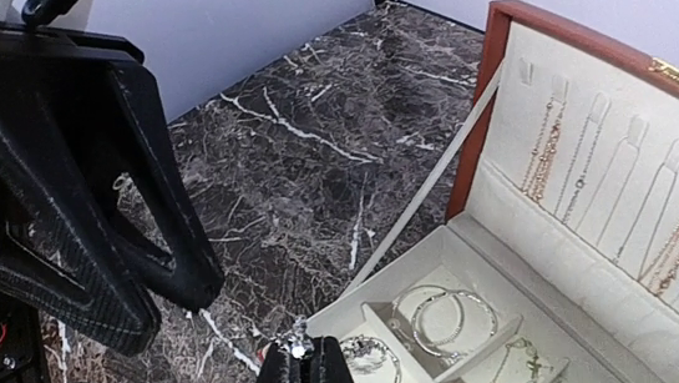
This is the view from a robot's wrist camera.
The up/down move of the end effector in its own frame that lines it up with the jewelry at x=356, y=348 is 195 millimetres down.
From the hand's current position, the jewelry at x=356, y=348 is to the right.
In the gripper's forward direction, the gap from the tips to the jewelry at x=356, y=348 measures 144 millimetres.
